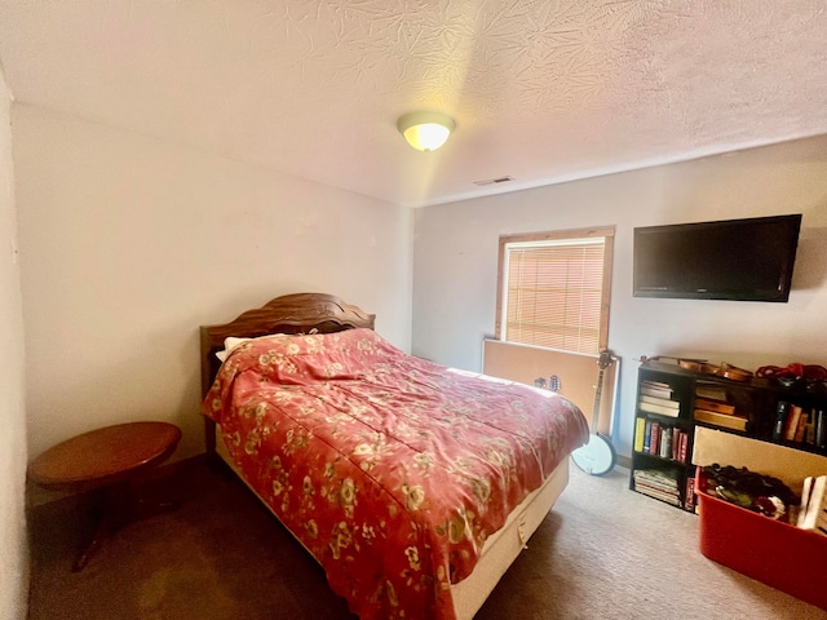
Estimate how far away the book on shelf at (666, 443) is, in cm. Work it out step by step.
Edge pixels: (667, 427), (664, 458)
Actual size ≈ 20.8 cm
Size in the image = sqrt((667 - 664)^2 + (458 - 427)^2) = 31 px
Focal length ≈ 340 px
Distance = focal length * actual size / size in the image = 340 * 20.8 / 31 = 228.1 cm
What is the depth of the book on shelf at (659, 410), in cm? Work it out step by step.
Edge pixels: (638, 405), (679, 413)
Actual size ≈ 28.1 cm
Size in the image = sqrt((679 - 638)^2 + (413 - 405)^2) = 42 px
Distance = focal length * actual size / size in the image = 340 * 28.1 / 42 = 227.5 cm
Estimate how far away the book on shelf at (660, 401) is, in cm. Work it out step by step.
Edge pixels: (640, 397), (679, 405)
Actual size ≈ 27.3 cm
Size in the image = sqrt((679 - 640)^2 + (405 - 397)^2) = 40 px
Distance = focal length * actual size / size in the image = 340 * 27.3 / 40 = 232.1 cm
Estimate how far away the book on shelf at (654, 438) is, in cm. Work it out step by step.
Edge pixels: (655, 422), (653, 455)
Actual size ≈ 22.8 cm
Size in the image = sqrt((655 - 653)^2 + (455 - 422)^2) = 33 px
Distance = focal length * actual size / size in the image = 340 * 22.8 / 33 = 234.9 cm
